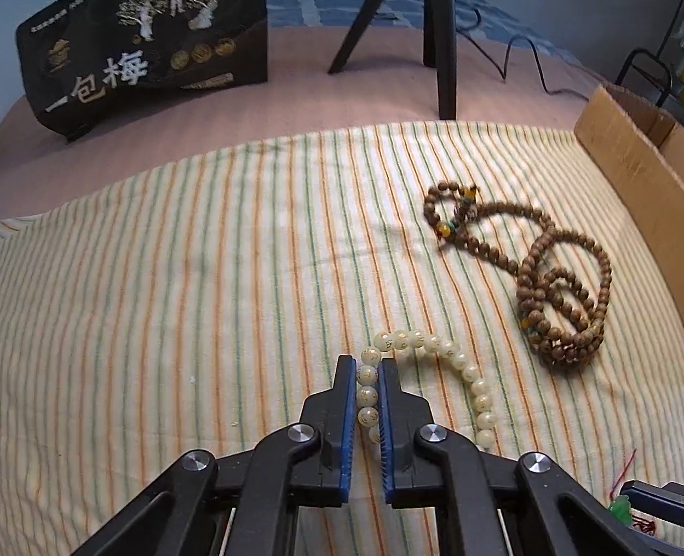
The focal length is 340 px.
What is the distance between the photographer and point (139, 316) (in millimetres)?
142

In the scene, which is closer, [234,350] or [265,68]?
[234,350]

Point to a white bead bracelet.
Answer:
(464, 369)

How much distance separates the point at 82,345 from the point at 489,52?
0.521m

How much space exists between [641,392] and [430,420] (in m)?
0.151

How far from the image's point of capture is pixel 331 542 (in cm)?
9.8

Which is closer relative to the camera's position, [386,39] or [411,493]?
[411,493]

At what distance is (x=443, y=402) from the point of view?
0.128 meters

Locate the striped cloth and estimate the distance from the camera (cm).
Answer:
(144, 292), 14.9 cm

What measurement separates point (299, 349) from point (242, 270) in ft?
0.160

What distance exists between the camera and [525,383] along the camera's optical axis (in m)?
0.132

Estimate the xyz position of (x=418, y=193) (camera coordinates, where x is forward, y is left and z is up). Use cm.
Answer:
(18.8, -4.4, 4.9)

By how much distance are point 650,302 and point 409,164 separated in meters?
0.191

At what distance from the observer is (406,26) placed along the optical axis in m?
0.413

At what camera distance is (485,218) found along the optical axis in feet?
0.599

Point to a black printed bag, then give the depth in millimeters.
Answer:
(144, 62), 197 millimeters

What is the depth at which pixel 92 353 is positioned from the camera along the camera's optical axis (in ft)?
0.425

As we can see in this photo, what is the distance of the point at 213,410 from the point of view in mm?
123

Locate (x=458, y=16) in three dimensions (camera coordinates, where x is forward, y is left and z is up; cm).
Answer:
(51.1, -22.9, 54.4)

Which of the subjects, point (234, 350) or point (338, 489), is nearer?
point (338, 489)
